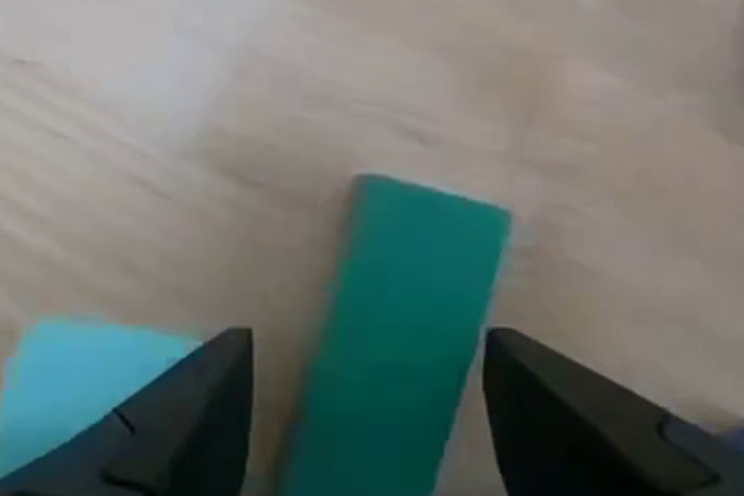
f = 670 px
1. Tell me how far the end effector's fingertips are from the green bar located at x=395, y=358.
0.006 meters
